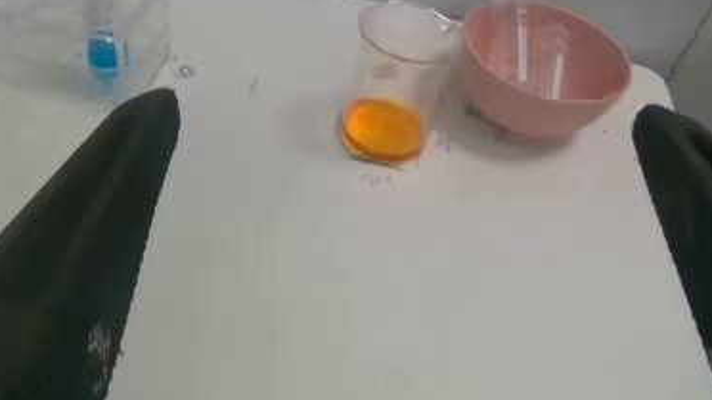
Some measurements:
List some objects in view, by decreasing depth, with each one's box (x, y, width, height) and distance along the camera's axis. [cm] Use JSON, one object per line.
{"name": "pink bowl", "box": [459, 4, 173, 136], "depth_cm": 56.1}
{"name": "clear plastic beaker", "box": [341, 2, 118, 163], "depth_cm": 50.3}

